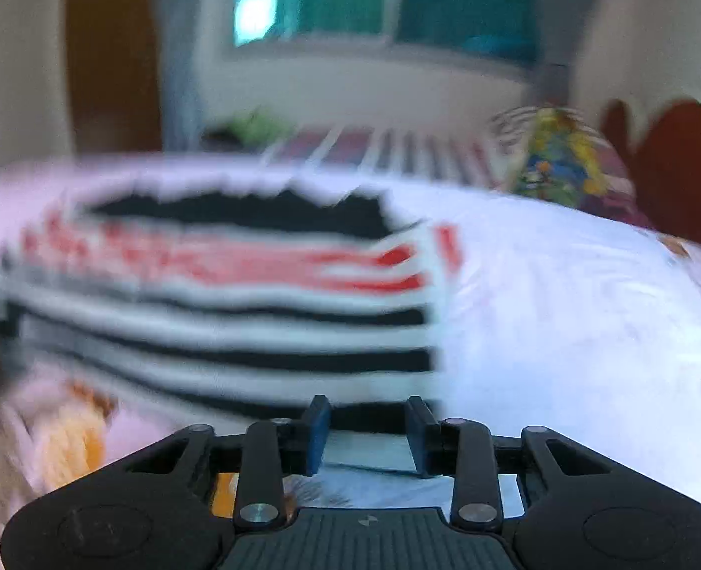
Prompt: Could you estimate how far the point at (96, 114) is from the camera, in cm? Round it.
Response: around 172 centimeters

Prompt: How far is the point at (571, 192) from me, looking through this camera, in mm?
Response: around 1041 millimeters

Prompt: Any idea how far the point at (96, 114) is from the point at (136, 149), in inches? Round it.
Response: around 17 inches

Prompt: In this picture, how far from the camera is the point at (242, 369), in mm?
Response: around 186 millimeters

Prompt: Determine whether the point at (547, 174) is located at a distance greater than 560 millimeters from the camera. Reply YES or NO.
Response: YES

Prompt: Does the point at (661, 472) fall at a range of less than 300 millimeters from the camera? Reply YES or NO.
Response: YES

